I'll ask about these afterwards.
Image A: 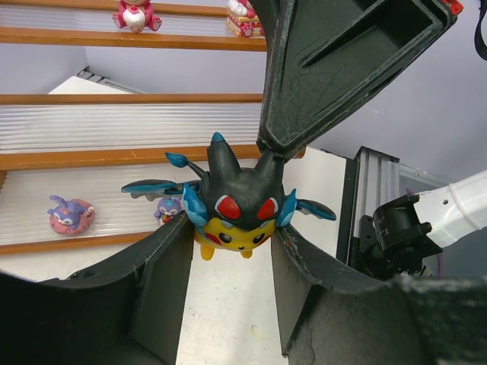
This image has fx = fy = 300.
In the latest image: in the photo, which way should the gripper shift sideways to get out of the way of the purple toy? right
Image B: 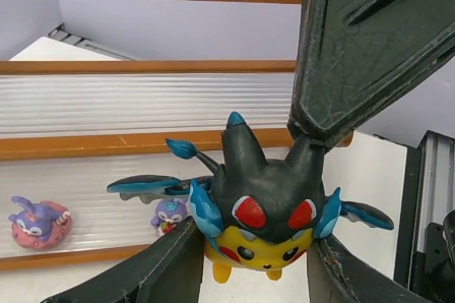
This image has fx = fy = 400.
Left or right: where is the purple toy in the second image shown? left
